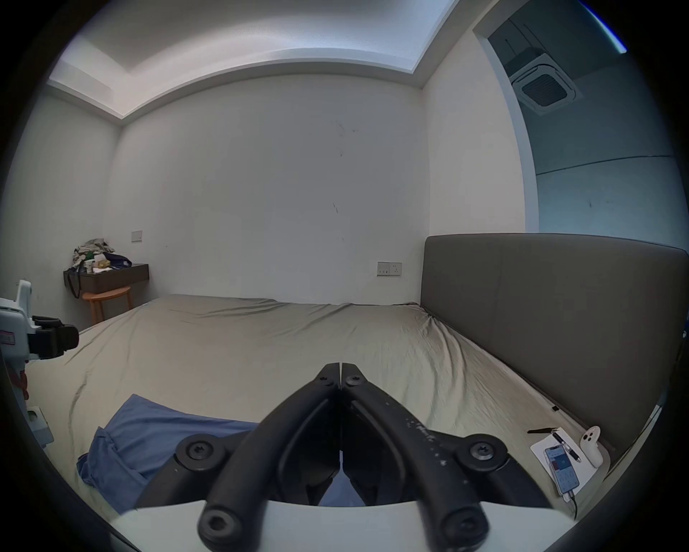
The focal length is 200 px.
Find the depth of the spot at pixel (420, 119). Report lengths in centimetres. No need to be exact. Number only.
124
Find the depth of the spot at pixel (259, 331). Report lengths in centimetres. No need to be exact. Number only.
88
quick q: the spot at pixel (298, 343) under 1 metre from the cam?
Yes
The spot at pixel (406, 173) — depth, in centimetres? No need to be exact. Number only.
131
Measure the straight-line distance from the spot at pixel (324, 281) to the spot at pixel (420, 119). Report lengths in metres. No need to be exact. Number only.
1.50
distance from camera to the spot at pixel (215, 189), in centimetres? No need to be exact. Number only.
120
